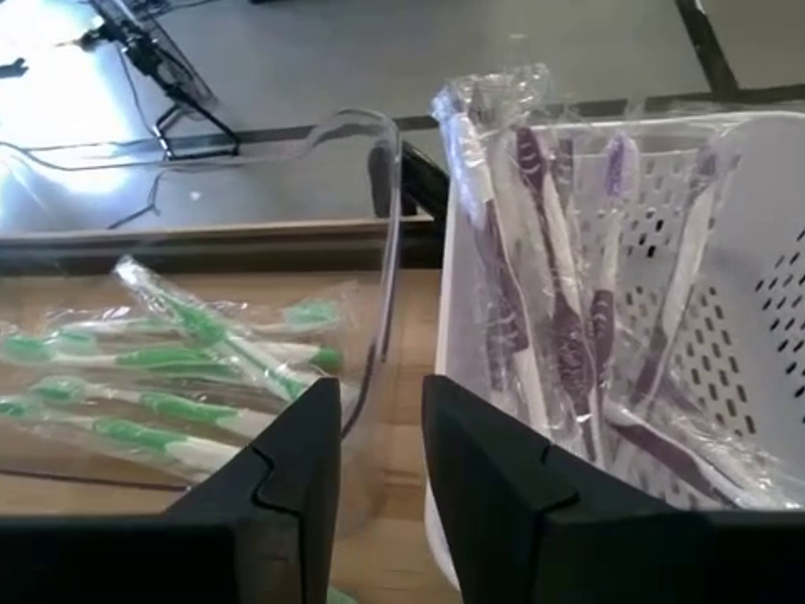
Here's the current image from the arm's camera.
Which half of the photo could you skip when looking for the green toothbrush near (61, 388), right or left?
right
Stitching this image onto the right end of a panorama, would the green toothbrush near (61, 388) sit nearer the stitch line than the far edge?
yes
